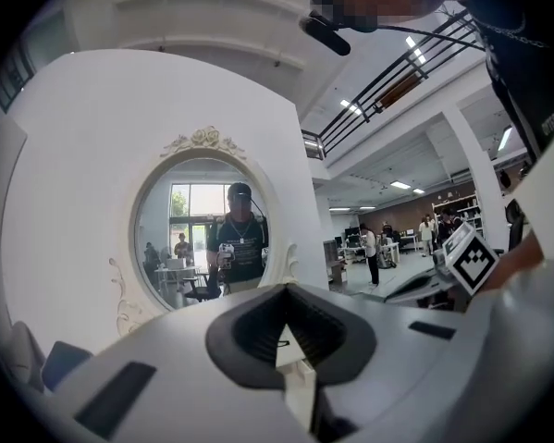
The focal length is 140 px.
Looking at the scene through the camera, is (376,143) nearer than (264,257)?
No

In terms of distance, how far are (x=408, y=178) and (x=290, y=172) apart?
16.643ft

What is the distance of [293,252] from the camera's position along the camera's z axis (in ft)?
1.622

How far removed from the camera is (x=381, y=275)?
3.416 m

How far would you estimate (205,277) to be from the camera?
411mm

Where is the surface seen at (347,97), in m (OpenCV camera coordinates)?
(2.203, -3.981, 3.236)

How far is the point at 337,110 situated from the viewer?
12.480 feet

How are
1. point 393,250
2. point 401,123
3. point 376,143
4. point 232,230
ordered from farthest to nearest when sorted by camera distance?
point 393,250, point 376,143, point 401,123, point 232,230

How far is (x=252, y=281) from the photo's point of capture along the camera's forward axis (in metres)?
0.450

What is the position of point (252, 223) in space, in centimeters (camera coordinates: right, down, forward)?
(-8.7, 0.7, 48.0)

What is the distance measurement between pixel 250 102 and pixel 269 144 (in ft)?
0.930

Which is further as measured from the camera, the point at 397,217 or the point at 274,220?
the point at 397,217

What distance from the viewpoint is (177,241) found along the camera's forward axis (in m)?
0.393

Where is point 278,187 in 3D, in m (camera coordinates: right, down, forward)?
(0.007, -0.135, 0.540)

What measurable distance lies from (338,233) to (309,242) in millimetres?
4973

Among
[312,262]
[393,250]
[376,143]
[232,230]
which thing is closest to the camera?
[232,230]

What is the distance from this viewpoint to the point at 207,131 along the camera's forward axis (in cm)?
43.1

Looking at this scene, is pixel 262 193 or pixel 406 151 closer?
pixel 262 193

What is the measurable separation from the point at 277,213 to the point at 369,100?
3.525 m

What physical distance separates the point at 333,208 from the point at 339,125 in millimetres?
2735

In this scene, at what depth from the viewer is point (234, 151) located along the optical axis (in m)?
0.460

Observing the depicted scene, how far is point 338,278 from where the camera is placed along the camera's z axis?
3658 mm

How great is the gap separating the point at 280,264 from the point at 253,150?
447 mm
